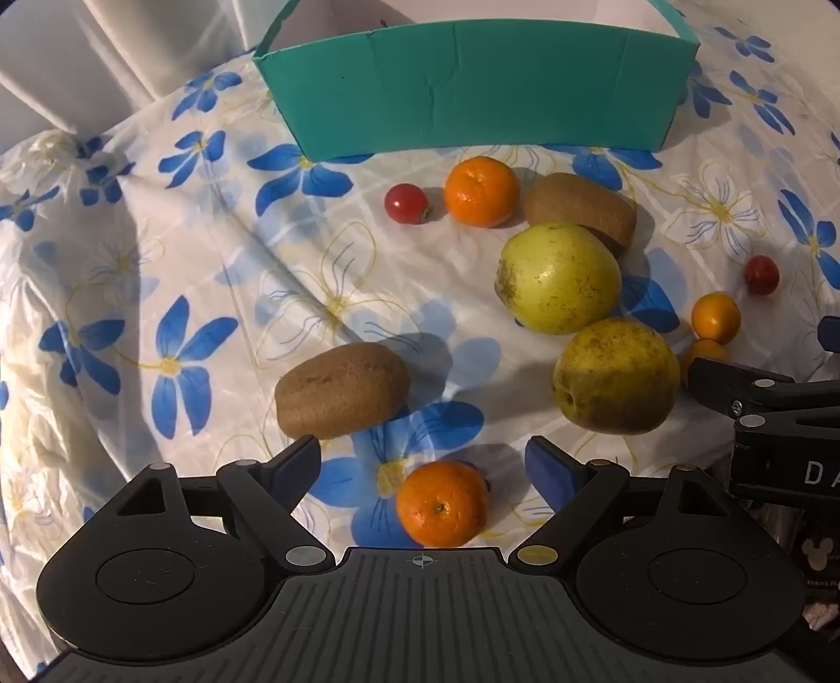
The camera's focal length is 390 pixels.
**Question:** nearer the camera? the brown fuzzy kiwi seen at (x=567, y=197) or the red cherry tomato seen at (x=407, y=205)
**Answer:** Closer: the brown fuzzy kiwi

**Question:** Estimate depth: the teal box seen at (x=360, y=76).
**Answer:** Roughly 20.0 cm from the viewpoint.

